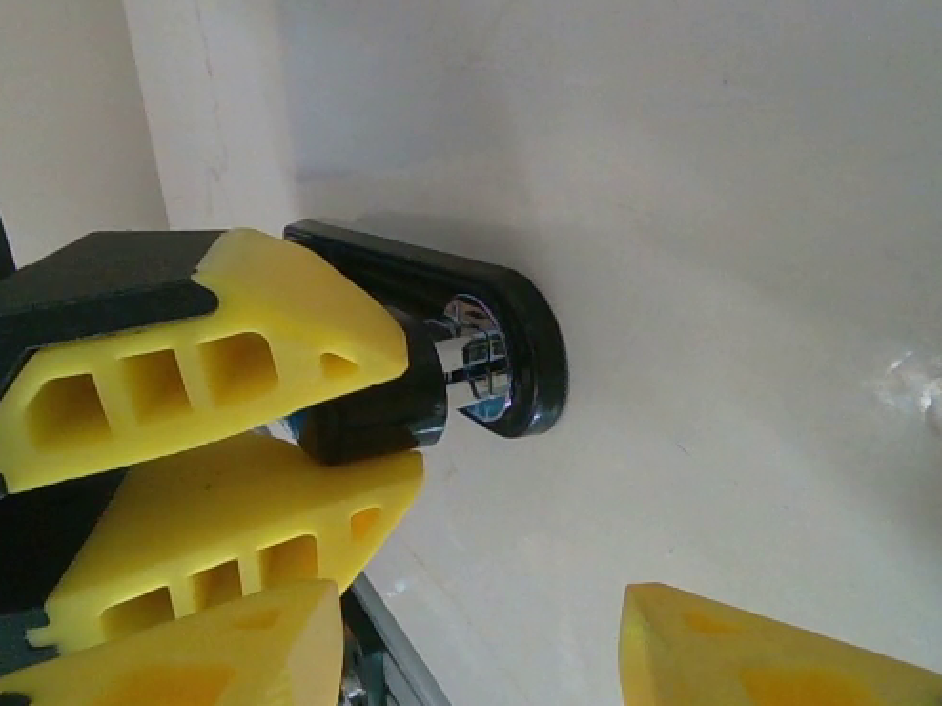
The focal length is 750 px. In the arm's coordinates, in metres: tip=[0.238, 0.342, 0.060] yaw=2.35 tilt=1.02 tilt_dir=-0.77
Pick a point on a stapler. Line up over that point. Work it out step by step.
Stapler: at (504, 348)
Where the gripper would land: (748, 488)
Error right in the picture ≈ -0.055 m
Error up in the picture ≈ 0.002 m
Picture right, in the arm's axes = (cos(yaw), sin(yaw)) = (cos(2.35), sin(2.35)) = (-0.703, 0.711)
Picture up, in the arm's axes = (-sin(yaw), cos(yaw)) = (-0.711, -0.703)
Move = error right × picture right + error up × picture up = -0.055 × (-0.703, 0.711) + 0.002 × (-0.711, -0.703) = (0.037, -0.041) m
Target = tip + move = (0.238, 0.342) + (0.037, -0.041) = (0.275, 0.301) m
Distance to move = √(0.037² + (-0.041)²) = 0.055 m
Lined up already (within 0.02 m)? 0.055 ≥ 0.02, so no
